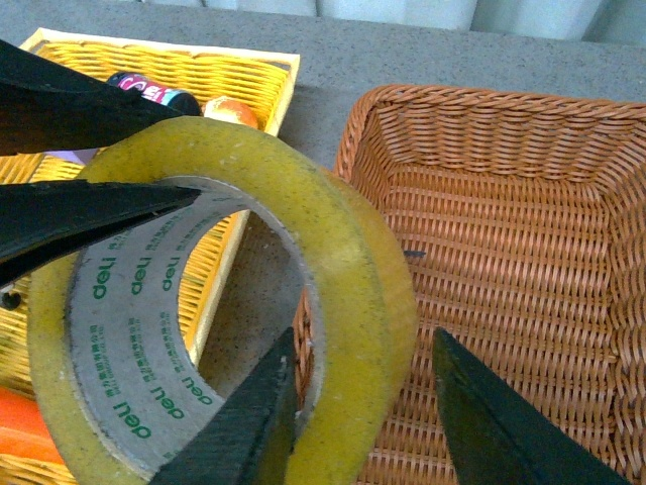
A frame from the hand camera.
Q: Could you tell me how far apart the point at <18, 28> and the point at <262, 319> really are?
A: around 51.0 centimetres
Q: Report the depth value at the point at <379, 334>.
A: around 8.7 centimetres
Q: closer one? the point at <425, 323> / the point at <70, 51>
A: the point at <425, 323>
